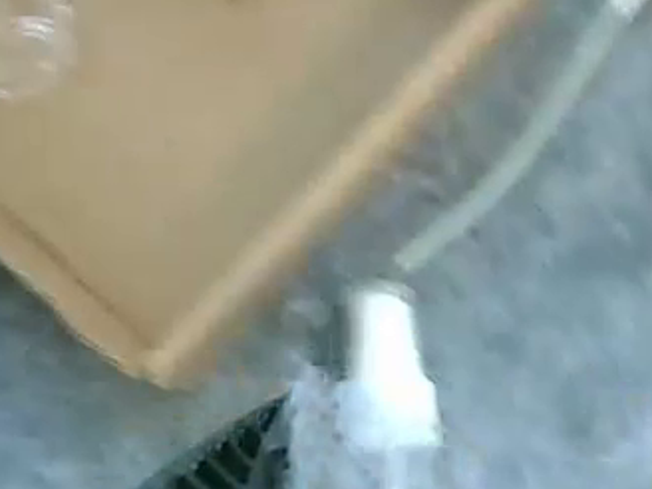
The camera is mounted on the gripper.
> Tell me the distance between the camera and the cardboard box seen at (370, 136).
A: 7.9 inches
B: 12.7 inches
A
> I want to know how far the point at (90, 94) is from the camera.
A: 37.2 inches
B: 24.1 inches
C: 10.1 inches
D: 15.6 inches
C
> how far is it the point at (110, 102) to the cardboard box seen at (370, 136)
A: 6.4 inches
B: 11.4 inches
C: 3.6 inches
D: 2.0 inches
C
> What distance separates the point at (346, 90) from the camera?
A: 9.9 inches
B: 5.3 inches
A
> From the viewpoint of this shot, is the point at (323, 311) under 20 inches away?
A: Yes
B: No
A
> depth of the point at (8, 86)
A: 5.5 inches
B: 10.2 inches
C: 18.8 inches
B
